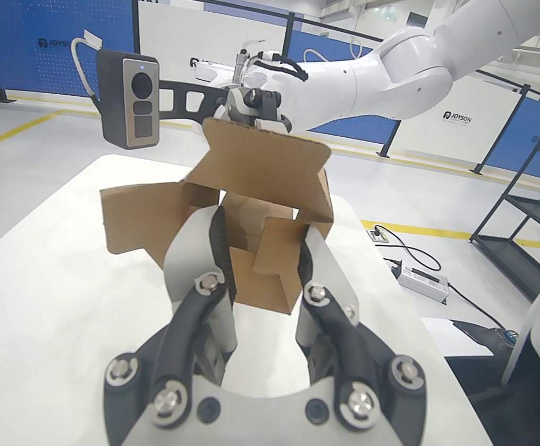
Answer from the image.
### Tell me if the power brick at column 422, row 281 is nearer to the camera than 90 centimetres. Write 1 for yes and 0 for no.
0

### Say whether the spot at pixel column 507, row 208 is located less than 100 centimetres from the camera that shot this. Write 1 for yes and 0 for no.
0

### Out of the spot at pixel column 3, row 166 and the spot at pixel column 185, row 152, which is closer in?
The spot at pixel column 3, row 166.

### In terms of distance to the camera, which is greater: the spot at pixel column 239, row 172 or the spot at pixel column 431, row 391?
The spot at pixel column 431, row 391.

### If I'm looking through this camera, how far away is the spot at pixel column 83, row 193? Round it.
43 centimetres.

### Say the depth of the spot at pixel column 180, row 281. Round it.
9 centimetres.

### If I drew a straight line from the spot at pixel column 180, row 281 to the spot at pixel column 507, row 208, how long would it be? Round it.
340 centimetres.

